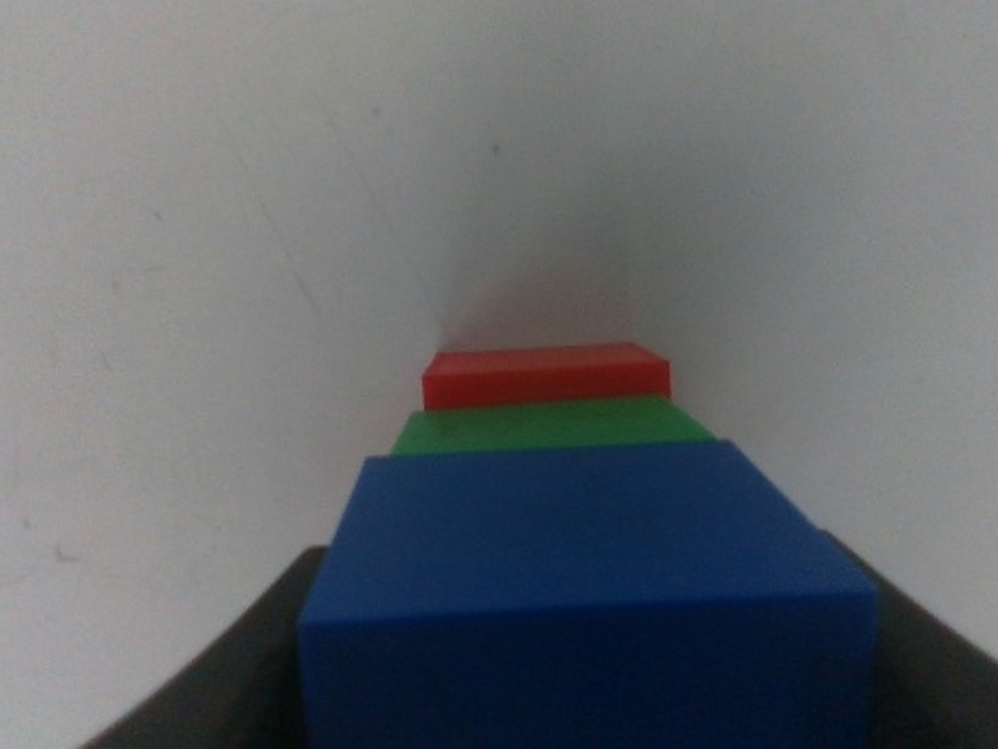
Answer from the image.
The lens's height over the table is 24.0 cm.
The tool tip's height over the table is 12.5 cm.
